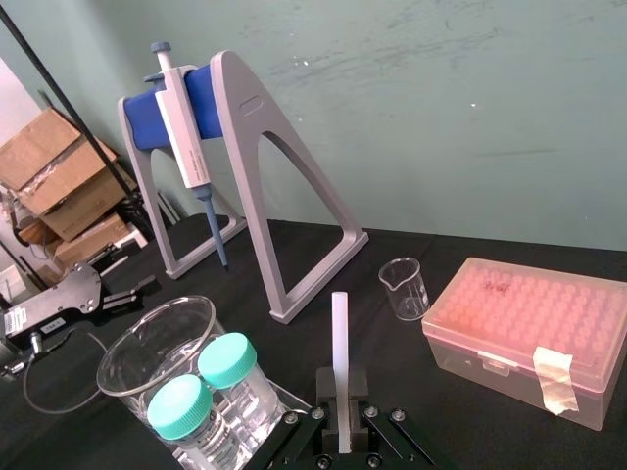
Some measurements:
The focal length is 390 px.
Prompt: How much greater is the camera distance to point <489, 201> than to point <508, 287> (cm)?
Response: 41.3 cm

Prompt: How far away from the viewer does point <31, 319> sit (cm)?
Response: 38.7 cm

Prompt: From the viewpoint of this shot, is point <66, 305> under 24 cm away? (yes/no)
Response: no

